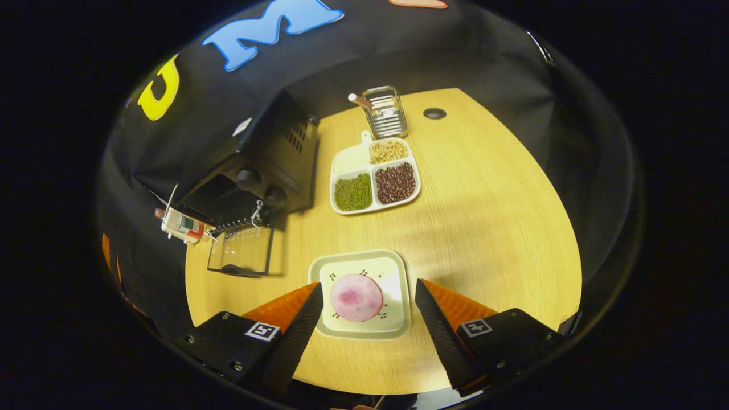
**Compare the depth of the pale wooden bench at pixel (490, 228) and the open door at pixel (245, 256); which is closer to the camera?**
the pale wooden bench

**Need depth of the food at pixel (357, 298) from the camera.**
22.9 centimeters

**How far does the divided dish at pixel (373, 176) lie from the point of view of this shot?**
31.4 centimeters

